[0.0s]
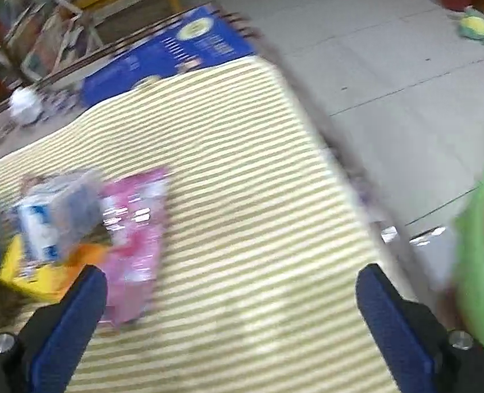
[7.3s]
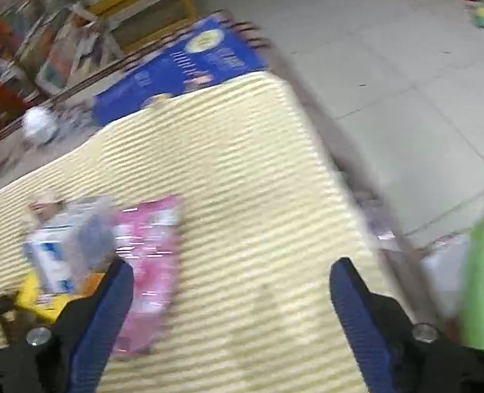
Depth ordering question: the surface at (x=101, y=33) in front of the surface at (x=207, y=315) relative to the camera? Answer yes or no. No
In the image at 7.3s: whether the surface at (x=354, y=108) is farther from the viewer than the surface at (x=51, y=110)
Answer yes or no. Yes
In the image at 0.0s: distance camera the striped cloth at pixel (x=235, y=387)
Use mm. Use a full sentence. From where the picture was taken, the striped cloth at pixel (x=235, y=387) is about 224 millimeters away.
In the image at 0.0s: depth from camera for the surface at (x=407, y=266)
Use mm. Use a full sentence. The distance between the lens and the surface at (x=407, y=266) is 245 millimeters.
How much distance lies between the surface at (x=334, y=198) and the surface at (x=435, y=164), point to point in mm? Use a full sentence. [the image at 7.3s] distance from the surface at (x=334, y=198) to the surface at (x=435, y=164) is roughly 1029 millimeters
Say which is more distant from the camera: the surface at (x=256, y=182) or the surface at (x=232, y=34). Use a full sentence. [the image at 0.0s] Of the surface at (x=256, y=182) and the surface at (x=232, y=34), the more distant from the viewpoint is the surface at (x=232, y=34).
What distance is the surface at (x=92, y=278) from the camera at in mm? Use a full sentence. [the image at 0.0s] Measured from the camera, the surface at (x=92, y=278) is 106 millimeters away.
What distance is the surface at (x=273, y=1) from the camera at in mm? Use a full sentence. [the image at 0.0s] The depth of the surface at (x=273, y=1) is 2250 millimeters.
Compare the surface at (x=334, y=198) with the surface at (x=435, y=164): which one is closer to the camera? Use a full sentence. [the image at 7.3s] Between the surface at (x=334, y=198) and the surface at (x=435, y=164), the one that comes first in depth is the surface at (x=334, y=198).
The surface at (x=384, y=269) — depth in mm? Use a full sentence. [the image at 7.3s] The image puts the surface at (x=384, y=269) at a depth of 254 millimeters.
